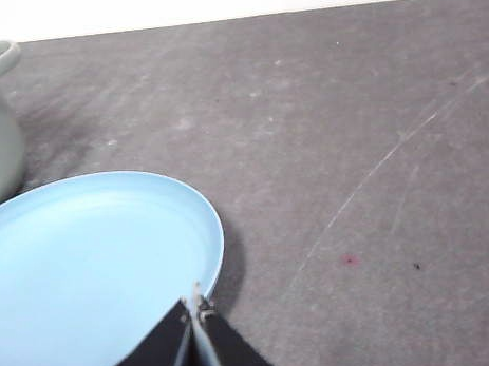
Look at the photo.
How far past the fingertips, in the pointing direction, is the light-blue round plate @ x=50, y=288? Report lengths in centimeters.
15.7 centimetres from the fingertips.
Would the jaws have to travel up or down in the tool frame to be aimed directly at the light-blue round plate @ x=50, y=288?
It's down in the gripper's frame.
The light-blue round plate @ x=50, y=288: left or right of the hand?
Left, as far as I can tell.
